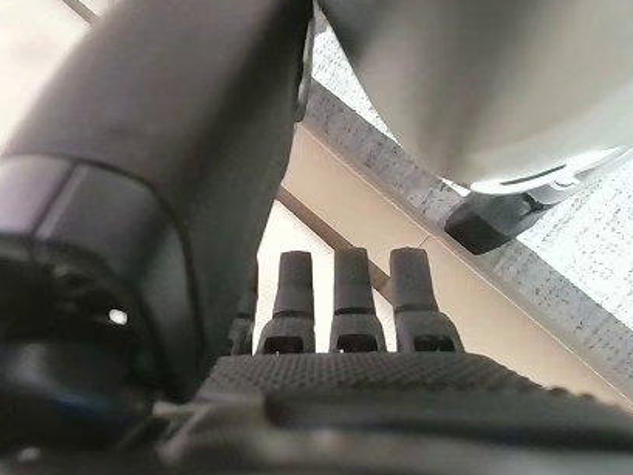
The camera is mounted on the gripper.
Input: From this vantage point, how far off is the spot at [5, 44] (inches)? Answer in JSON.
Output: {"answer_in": 17}
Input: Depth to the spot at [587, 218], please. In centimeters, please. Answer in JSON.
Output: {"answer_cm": 55}
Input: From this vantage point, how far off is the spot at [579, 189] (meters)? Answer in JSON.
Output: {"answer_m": 0.54}
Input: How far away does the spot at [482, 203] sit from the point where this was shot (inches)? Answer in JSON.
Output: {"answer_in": 22}
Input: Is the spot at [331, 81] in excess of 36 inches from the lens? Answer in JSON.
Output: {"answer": false}
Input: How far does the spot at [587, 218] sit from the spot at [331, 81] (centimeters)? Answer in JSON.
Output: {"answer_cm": 37}
